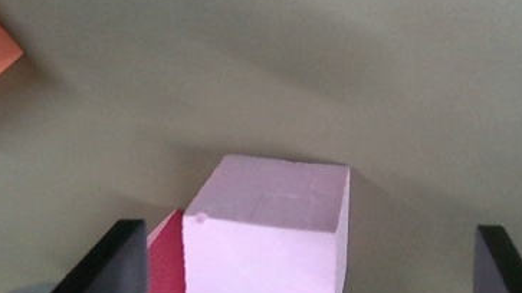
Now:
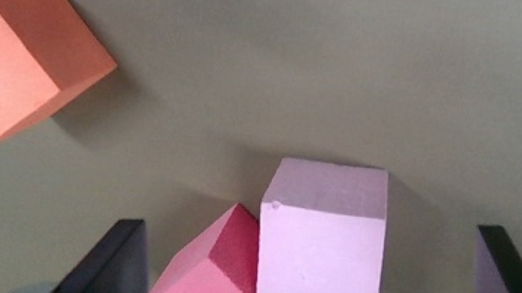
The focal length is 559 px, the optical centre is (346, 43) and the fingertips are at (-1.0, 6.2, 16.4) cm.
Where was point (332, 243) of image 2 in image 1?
[273, 261]
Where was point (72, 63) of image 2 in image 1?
out of view
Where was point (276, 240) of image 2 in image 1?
[205, 260]
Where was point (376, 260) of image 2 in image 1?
[328, 281]
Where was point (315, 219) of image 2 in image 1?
[250, 233]
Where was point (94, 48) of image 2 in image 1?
out of view
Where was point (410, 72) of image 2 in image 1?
[371, 46]
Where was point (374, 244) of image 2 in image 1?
[325, 262]
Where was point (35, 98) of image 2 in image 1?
out of view
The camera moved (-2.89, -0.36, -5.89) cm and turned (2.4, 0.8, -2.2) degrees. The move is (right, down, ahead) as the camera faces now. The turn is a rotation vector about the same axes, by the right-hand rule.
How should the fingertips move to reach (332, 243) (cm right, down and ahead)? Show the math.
Same point in image 1: (273, 261)
Lens distortion: small
With the camera's turn undone = (273, 261) rotated by (-2.4, -0.8, 2.2) degrees = (255, 286)
Disparity in x = 255 - 332 = -77 px
Pixels from centre = 255 - 346 = -91 px
Depth = (focal length * move right - pixels from centre * move ahead) / disparity = (559 * (-2.89) - (-91) * (-5.89)) / (-77) = (-1615.51 - 535.99) / (-77) = -2151.5 / (-77) = 27.9 cm
Right of the camera = (x - centre x) * depth / focal length = (332 - 346) * 27.9 / 559 = -0.7 cm
Down from the camera = (y - centre y) * depth / focal length = (243 - 43) * 27.9 / 559 = 10.0 cm
Offset = (right, down, depth) - fingertips = (-0.7, 10.0, 27.9) - (-1.0, 6.2, 16.4) = (0.3, 3.8, 11.5) cm
Between the fingers? no
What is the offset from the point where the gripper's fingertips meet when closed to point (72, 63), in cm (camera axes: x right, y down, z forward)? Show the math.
Same point in image 1: out of view, so can't triangulate
Depth by eye ~ 30.0 cm
Right of the camera = (x - centre x) * depth / focal length = (72 - 346) * 30.0 / 559 = -14.7 cm
Down from the camera = (y - centre y) * depth / focal length = (63 - 43) * 30.0 / 559 = 1.1 cm
Offset = (right, down, depth) - fingertips = (-14.7, 1.1, 30.0) - (-1.0, 6.2, 16.4) = (-13.7, -5.1, 13.6) cm
Between the fingers? no
